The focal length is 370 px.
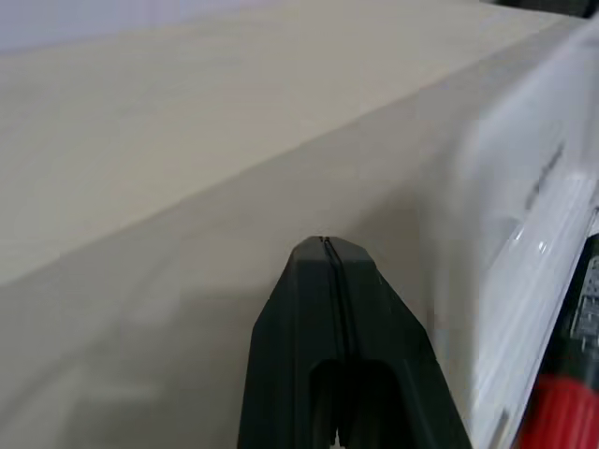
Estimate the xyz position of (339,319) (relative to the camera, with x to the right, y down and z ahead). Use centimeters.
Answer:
(0.7, 1.6, 6.2)

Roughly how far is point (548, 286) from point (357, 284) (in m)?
0.108

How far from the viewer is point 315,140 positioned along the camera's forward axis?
0.245 meters

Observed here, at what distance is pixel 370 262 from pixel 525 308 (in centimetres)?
9.0

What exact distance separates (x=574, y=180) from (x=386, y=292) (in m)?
0.156

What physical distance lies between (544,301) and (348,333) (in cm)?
11.1

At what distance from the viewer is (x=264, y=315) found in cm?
7.7

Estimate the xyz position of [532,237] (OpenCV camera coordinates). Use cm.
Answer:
(9.9, 0.5, 15.4)

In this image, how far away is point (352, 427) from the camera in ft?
0.221

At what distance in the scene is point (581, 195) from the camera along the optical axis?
0.169 meters

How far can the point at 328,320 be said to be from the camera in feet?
0.205

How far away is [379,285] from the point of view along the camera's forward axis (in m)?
0.071

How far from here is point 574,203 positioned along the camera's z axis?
0.167 meters

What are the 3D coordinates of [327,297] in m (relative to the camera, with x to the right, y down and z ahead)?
(0.005, 0.013, 0.067)

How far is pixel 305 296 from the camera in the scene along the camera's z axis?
6.8cm

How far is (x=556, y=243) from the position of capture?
0.153 metres
